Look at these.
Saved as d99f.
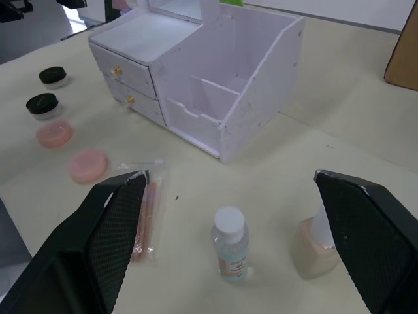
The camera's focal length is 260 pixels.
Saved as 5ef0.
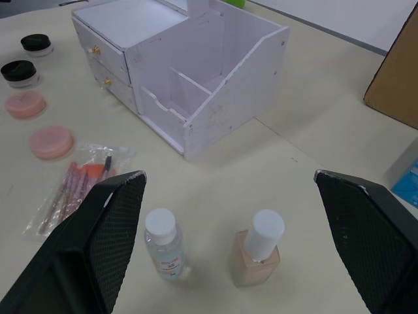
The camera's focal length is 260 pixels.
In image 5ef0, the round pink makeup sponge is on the left.
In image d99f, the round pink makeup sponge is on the left.
